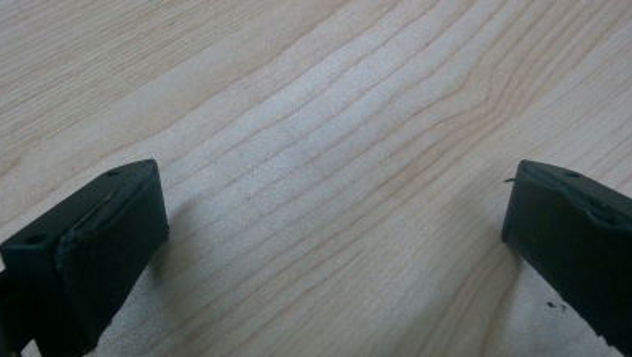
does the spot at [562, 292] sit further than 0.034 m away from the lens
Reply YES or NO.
YES
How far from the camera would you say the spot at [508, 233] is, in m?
0.096
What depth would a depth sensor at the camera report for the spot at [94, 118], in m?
0.109
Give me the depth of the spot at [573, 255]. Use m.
0.065
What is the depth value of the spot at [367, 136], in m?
0.110
